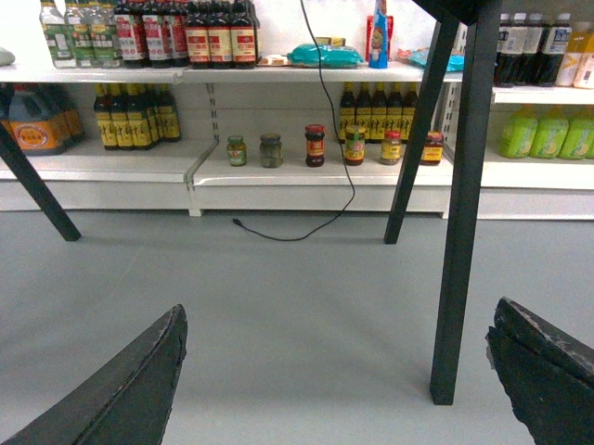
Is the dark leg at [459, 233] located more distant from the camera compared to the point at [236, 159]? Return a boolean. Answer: False
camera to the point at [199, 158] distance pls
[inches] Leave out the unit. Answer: 54.0
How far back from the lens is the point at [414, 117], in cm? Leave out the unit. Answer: 88.0
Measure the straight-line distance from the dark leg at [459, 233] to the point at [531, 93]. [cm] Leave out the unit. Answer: 78.3
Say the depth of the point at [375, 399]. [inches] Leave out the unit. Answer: 27.8
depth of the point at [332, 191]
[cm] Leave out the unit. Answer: 125.5
